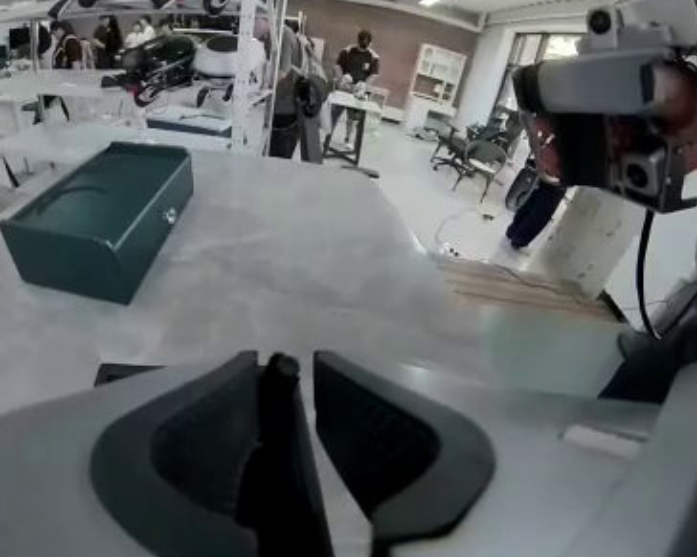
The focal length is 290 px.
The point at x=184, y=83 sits 37.1 inches from the camera.
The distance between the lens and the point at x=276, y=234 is 15.9 inches.
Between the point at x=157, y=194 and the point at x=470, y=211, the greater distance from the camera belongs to the point at x=470, y=211.
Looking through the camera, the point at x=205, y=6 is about 24.7 inches away.
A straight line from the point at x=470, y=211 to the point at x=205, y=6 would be 127.6 inches long.
